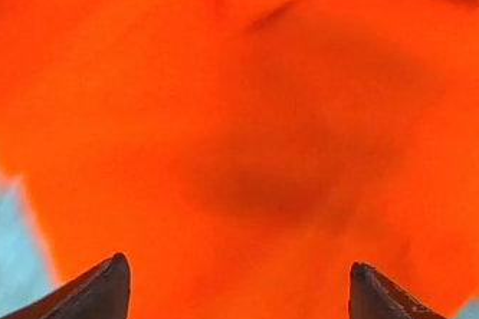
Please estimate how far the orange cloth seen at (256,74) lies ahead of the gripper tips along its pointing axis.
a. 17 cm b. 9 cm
b.
